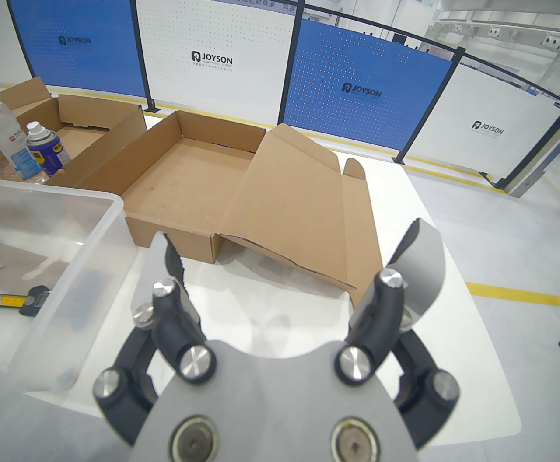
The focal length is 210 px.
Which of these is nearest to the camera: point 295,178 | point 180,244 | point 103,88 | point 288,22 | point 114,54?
point 180,244

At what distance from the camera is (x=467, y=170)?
2.57 m

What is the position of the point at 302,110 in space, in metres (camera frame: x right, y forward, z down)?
(0.254, 2.265, -1.220)

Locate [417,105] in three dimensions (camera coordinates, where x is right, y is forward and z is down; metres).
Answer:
(1.413, 2.062, -1.195)

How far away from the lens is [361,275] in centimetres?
32.6

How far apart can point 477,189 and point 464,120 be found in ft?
2.58

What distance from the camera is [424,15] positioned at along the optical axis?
2.09 meters

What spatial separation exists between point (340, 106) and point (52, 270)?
2.50m

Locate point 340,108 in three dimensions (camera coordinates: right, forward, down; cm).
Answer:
(65.6, 219.1, -121.4)

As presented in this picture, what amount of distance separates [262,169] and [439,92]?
2.53 m

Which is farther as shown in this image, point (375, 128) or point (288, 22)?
point (375, 128)

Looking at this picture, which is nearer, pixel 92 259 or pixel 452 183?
pixel 92 259

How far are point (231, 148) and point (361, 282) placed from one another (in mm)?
413

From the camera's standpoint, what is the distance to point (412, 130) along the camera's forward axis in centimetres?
224.7

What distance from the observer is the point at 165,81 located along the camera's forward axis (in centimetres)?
218.5

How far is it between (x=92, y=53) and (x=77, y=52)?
0.20 meters

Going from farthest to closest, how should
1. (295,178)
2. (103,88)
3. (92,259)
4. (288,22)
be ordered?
(103,88), (288,22), (295,178), (92,259)

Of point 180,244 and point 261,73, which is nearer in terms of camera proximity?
point 180,244

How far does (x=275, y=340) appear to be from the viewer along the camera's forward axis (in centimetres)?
25.1

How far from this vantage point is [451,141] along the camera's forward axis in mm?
2261

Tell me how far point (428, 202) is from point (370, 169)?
1789 millimetres

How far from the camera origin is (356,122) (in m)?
2.28

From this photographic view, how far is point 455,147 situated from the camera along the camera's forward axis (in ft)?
7.55
